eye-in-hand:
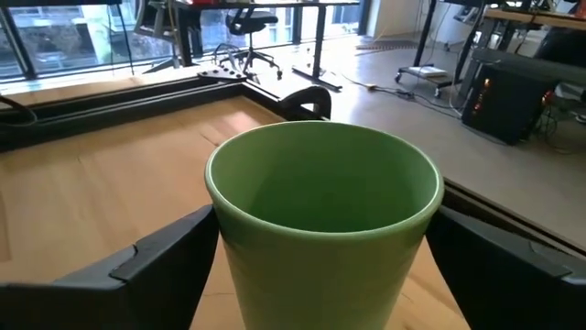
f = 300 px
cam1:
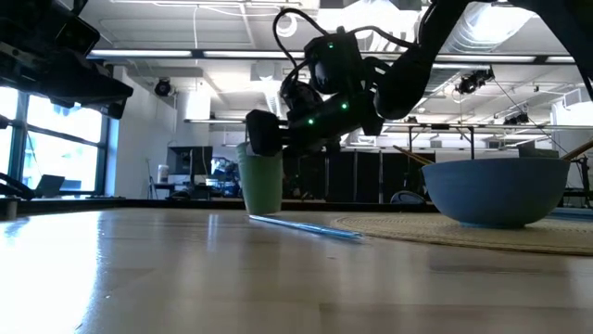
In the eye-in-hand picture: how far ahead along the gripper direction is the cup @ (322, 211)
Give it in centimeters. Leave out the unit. 3.6
